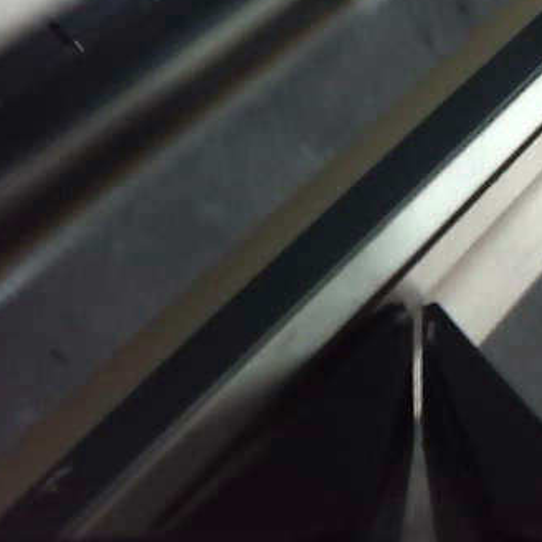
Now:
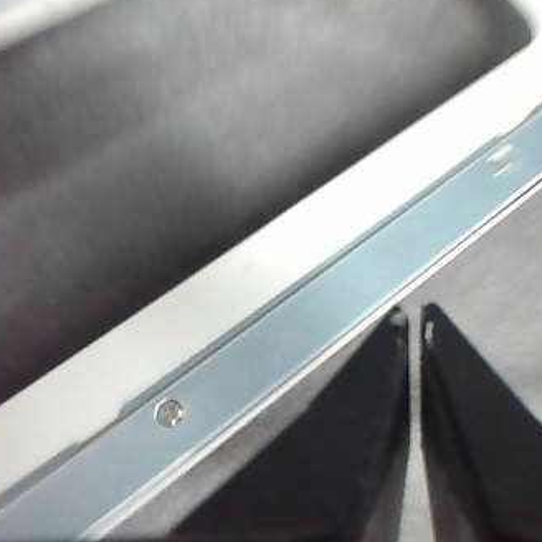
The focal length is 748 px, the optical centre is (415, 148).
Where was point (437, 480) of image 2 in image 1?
on the gripper
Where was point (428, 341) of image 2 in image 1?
on the gripper
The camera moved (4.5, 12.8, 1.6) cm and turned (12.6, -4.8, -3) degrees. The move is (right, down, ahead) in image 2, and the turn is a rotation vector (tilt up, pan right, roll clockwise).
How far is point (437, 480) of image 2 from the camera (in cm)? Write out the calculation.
Match in image 1: it moves with the camera, so can't triangulate
Estimated depth ≈ 9.6 cm
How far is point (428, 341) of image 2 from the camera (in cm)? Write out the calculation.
Match in image 1: it moves with the camera, so can't triangulate
Estimated depth ≈ 10.6 cm
